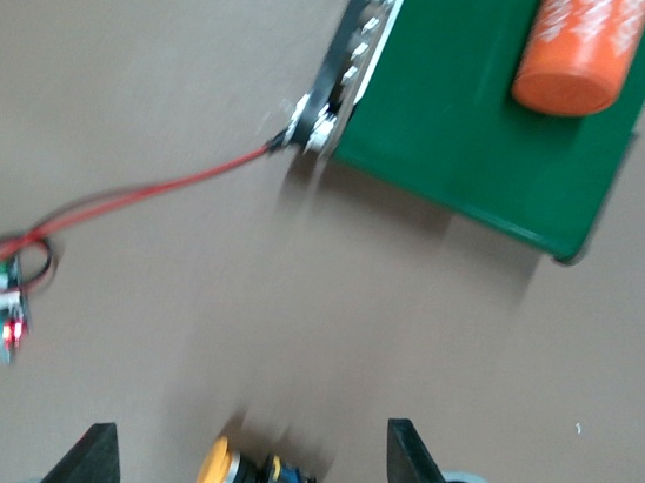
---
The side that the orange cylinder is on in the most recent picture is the right.
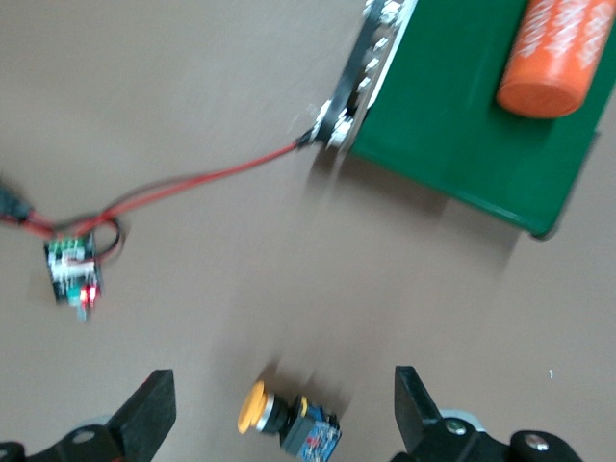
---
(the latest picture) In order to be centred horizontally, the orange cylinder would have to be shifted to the left.
